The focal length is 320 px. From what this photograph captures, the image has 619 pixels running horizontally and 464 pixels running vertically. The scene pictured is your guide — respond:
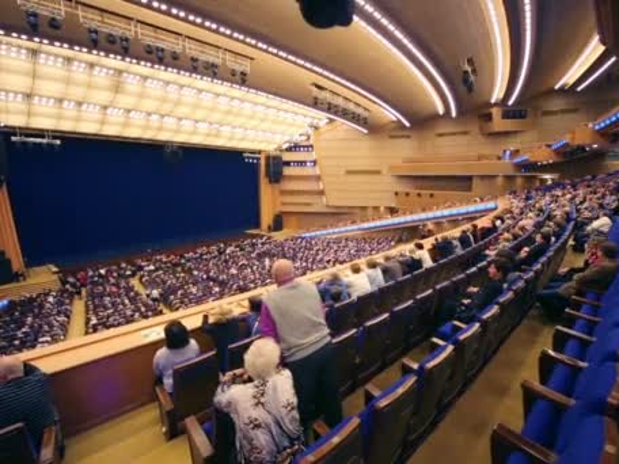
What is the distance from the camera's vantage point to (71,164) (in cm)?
1955

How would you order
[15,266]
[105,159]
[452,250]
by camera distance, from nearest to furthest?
1. [452,250]
2. [15,266]
3. [105,159]

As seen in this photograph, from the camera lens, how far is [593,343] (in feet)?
6.47

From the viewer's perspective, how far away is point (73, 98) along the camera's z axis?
15.1 meters

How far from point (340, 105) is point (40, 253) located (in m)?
18.4

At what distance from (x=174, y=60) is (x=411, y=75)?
913cm

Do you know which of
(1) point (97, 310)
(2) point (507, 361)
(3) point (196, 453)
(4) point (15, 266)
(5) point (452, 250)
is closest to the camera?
(3) point (196, 453)

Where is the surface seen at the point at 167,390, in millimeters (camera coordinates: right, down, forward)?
(-1081, 1219, 2504)

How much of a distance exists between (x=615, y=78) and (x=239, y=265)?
22033 mm

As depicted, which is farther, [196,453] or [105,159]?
[105,159]

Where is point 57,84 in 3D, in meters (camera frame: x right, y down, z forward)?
(-10.43, -6.15, 13.81)

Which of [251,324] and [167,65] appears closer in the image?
[251,324]

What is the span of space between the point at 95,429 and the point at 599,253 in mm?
5261

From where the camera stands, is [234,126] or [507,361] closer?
[507,361]

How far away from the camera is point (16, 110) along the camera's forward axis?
48.3 feet

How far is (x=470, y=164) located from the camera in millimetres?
20310

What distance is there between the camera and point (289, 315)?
5.73 ft

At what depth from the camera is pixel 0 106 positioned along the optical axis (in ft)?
46.7

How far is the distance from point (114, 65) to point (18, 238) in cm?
1065

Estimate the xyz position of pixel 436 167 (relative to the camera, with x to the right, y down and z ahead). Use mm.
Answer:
(9116, -4590, 22041)

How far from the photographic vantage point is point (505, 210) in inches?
423

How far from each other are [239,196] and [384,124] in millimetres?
13596

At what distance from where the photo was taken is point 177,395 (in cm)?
235
